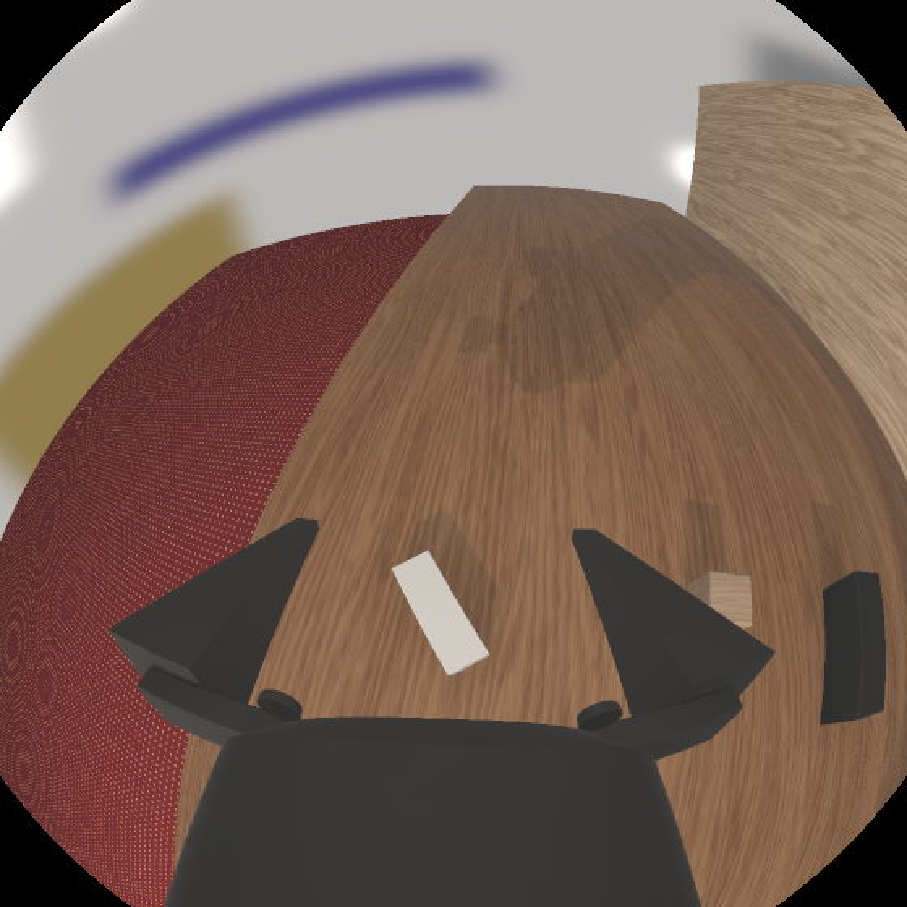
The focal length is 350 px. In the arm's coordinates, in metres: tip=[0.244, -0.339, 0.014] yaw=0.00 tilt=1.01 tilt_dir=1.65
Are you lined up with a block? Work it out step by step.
Block: pixel (439, 614)
Where the gripper would land if lowered vertically: (465, 604)
Error right in the image ≈ -0.011 m
Error up in the image ≈ -0.009 m
Image right, in the arm's axes = (cos(yaw), sin(yaw)) = (cos(0.00), sin(0.00)) = (1.000, 0.000)
Image up, in the arm's axes = (-sin(yaw), cos(yaw)) = (0.000, 1.000)
Move = error right · image right + error up · image up = -0.011 · (1.000, 0.000) + (-0.009) · (0.000, 1.000) = (-0.011, -0.009) m
Target = tip + move = (0.244, -0.339) + (-0.011, -0.009) = (0.233, -0.348) m
Distance to move = √((-0.011)² + (-0.009)²) = 0.014 m
Lined up (within 0.02 m)? 0.014 < 0.02, so yes
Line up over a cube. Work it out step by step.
Cube: pixel (726, 595)
Where the gripper would land if lowered vertically: (465, 604)
Error right in the image ≈ 0.134 m
Error up in the image ≈ -0.019 m, ignoring height (the point only appears above the landing spot because of the viewpoint)
Image right, in the arm's axes = (cos(yaw), sin(yaw)) = (cos(0.00), sin(0.00)) = (1.000, 0.000)
Image up, in the arm's axes = (-sin(yaw), cos(yaw)) = (0.000, 1.000)
Move = error right · image right + error up · image up = 0.134 · (1.000, 0.000) + (-0.019) · (0.000, 1.000) = (0.134, -0.019) m
Target = tip + move = (0.244, -0.339) + (0.134, -0.019) = (0.378, -0.358) m
Distance to move = √(0.134² + (-0.019)²) = 0.135 m
Lined up already (within 0.02 m)? 0.135 ≥ 0.02, so no
